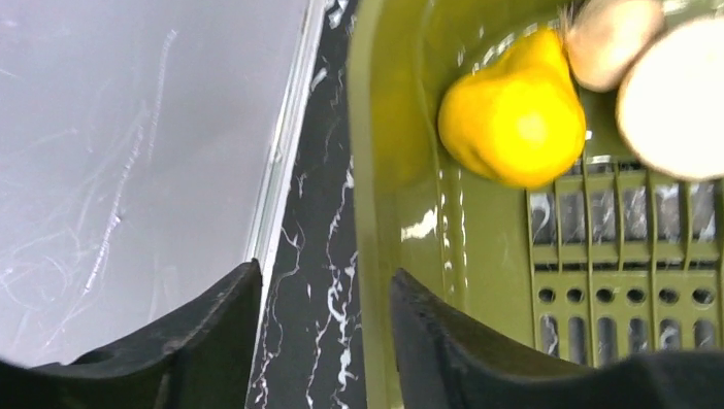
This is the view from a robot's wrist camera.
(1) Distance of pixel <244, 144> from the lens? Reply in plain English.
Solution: Estimated at 0.352 meters.
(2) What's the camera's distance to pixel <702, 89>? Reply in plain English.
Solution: Looks like 0.221 meters.
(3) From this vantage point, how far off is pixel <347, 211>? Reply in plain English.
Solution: 0.346 meters from the camera.
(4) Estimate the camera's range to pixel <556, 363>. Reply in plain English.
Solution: The depth is 0.076 meters.
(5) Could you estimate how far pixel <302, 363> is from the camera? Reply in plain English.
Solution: I'd estimate 0.364 meters.
